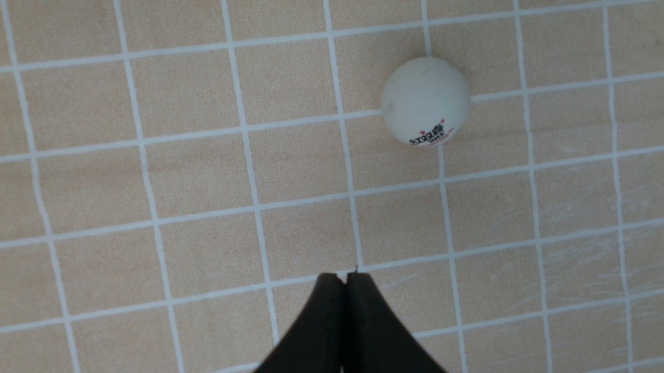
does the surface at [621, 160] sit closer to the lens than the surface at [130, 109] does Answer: No
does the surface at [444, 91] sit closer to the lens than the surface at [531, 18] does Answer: Yes
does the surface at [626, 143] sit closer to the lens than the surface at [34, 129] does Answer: No
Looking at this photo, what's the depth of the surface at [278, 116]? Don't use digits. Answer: Twenty-three centimetres
